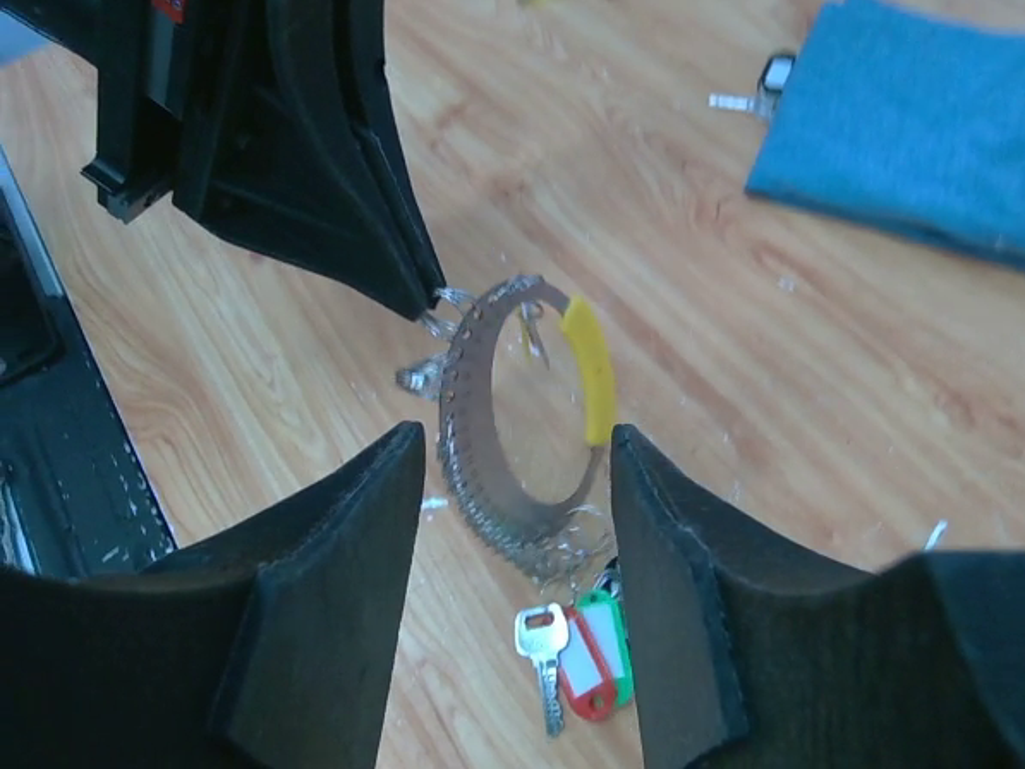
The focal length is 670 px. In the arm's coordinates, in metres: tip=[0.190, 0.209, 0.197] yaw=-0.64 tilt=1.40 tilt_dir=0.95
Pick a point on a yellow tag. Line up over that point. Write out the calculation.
Yellow tag: at (581, 330)
Going straight down, the gripper lands at: (556, 600)
Error right in the picture: about 0.014 m
Error up in the picture: about 0.097 m
Picture right, in the arm's axes = (cos(yaw), sin(yaw)) = (cos(-0.64), sin(-0.64)) = (0.802, -0.597)
Picture up, in the arm's axes = (-sin(yaw), cos(yaw)) = (0.597, 0.802)
Move = error right * picture right + error up * picture up = 0.014 * (0.802, -0.597) + 0.097 * (0.597, 0.802) = (0.069, 0.069) m
Target = tip + move = (0.190, 0.209) + (0.069, 0.069) = (0.259, 0.278) m
Length of the move = sqrt(0.069^2 + 0.069^2) = 0.098 m
Lined up before the move (within 0.02 m)? 0.098 >= 0.02, so no
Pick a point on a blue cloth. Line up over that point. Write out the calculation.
Blue cloth: at (933, 133)
Going straight down, the gripper lands at: (556, 600)
Error right in the picture: about 0.241 m
Error up in the picture: about 0.276 m
Picture right, in the arm's axes = (cos(yaw), sin(yaw)) = (cos(-0.64), sin(-0.64)) = (0.802, -0.597)
Picture up, in the arm's axes = (-sin(yaw), cos(yaw)) = (0.597, 0.802)
Move = error right * picture right + error up * picture up = 0.241 * (0.802, -0.597) + 0.276 * (0.597, 0.802) = (0.358, 0.077) m
Target = tip + move = (0.190, 0.209) + (0.358, 0.077) = (0.548, 0.286) m
Length of the move = sqrt(0.358^2 + 0.077^2) = 0.366 m
Lined up before the move (within 0.02 m)? 0.366 >= 0.02, so no
